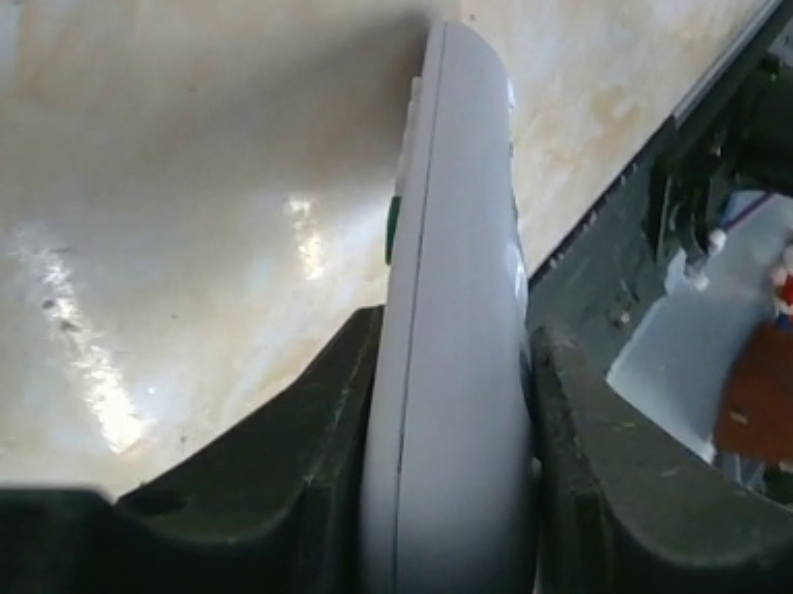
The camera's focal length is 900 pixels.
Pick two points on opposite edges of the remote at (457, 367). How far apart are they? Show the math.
Physical size ~ 1.9 cm
Edges: (376, 369), (523, 366)
Size in the image = sqrt((523 - 376)**2 + (369 - 366)**2) = 147 px
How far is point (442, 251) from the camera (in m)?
0.126
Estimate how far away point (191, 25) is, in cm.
14.4
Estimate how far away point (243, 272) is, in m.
0.179
